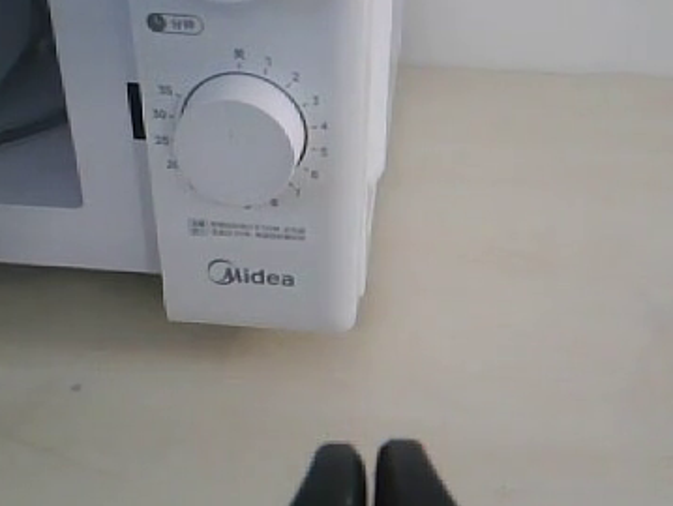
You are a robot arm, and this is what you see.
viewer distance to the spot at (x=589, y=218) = 0.51 m
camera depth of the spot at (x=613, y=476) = 0.35 m
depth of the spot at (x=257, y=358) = 0.41 m
